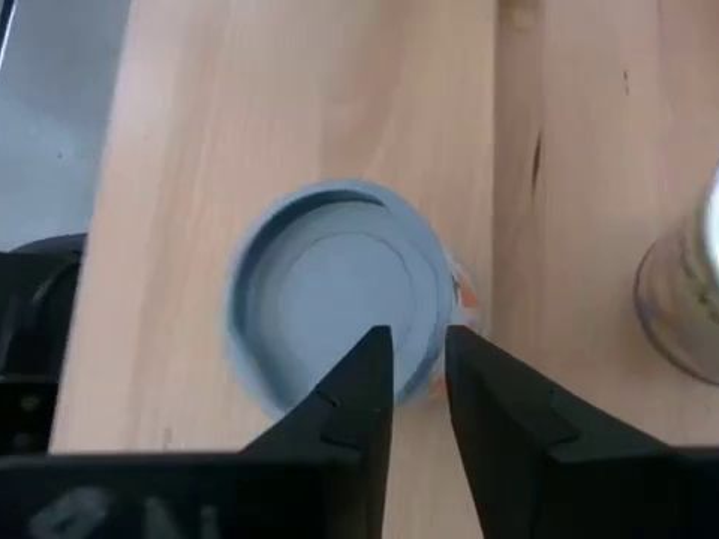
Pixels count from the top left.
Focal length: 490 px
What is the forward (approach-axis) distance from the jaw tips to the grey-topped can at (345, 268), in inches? approximately 0.9 inches
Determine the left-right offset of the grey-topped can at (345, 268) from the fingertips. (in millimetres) 19 millimetres to the left
